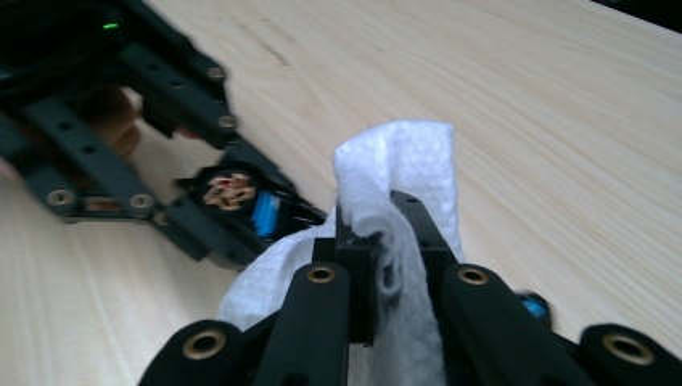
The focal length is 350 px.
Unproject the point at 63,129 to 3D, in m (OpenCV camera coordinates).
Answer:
(-0.096, -0.022, 0.120)

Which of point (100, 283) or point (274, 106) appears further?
point (274, 106)

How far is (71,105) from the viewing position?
12.8cm

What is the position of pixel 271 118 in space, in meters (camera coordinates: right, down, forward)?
(-0.051, -0.055, 0.255)

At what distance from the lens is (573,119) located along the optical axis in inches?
10.09

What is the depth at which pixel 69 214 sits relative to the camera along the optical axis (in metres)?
0.118

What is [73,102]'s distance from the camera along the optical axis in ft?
0.422

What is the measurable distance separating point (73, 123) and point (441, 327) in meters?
0.134

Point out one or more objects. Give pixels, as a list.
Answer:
- white tissue (402,161)

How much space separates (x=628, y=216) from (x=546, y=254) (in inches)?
2.48

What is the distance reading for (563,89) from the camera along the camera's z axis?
0.918 ft

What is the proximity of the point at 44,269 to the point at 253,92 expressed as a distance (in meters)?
0.174

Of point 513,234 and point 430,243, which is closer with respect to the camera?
point 430,243

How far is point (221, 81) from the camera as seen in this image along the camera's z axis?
0.147 meters

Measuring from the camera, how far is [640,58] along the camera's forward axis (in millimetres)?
309

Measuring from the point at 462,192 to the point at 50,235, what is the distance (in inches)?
9.32

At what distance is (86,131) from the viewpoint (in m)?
0.121

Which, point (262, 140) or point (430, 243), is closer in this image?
point (430, 243)
